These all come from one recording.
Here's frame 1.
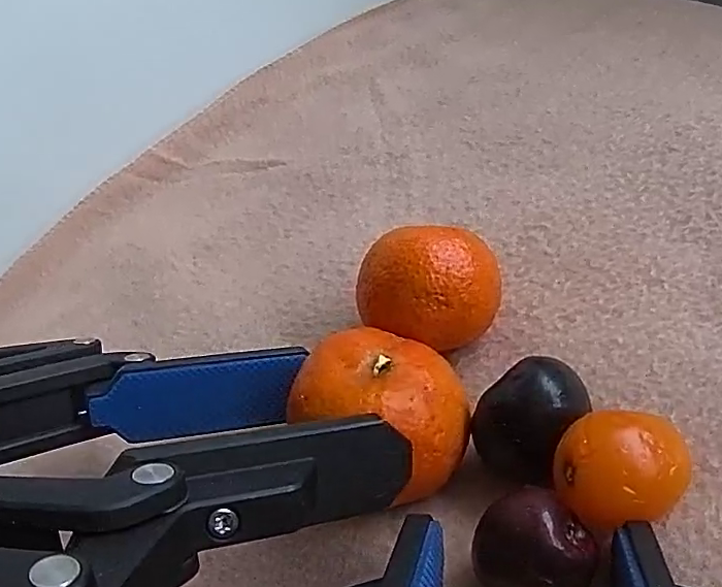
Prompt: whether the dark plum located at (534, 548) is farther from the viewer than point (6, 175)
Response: no

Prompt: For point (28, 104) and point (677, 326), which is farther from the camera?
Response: point (28, 104)

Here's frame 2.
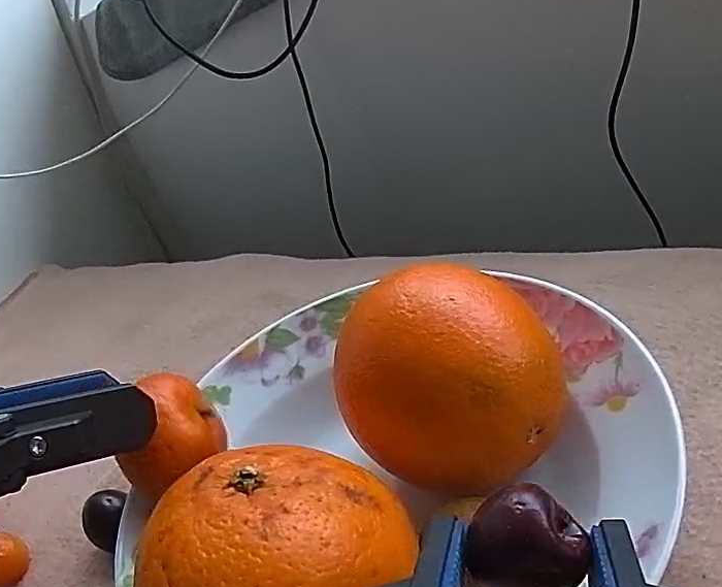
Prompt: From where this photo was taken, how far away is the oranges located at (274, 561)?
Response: 12.1 centimetres

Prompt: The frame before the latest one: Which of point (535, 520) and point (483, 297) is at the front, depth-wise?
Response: point (535, 520)

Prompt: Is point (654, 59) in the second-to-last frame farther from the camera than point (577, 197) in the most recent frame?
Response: no

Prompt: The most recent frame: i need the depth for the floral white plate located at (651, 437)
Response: 15.3 centimetres

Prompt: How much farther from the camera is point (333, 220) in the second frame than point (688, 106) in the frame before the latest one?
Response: 31.4 centimetres

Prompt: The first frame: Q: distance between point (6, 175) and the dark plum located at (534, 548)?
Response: 29.5 centimetres

